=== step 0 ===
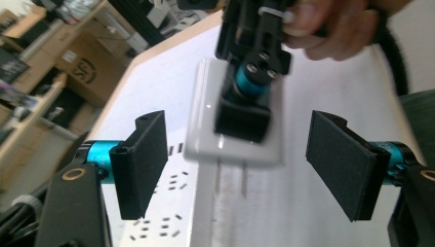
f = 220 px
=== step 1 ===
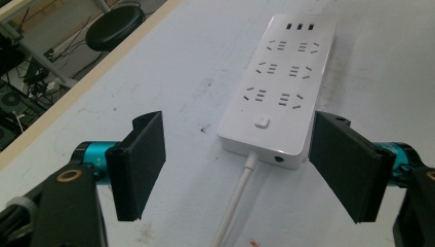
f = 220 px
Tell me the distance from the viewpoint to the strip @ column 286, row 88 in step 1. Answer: 0.241 metres
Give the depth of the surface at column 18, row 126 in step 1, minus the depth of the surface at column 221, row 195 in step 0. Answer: 0.987 metres
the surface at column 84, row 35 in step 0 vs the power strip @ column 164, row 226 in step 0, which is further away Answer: The surface at column 84, row 35 in step 0
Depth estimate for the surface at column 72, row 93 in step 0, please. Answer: 2.609 metres
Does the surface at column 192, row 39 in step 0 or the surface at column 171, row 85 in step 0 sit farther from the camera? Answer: The surface at column 192, row 39 in step 0
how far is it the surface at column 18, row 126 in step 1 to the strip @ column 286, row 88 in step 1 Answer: 1.518 metres
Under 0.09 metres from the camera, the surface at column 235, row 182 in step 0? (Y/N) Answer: N
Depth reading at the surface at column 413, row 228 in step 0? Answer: 0.067 metres
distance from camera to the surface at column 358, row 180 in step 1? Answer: 0.076 metres
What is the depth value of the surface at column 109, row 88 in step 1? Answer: 0.373 metres
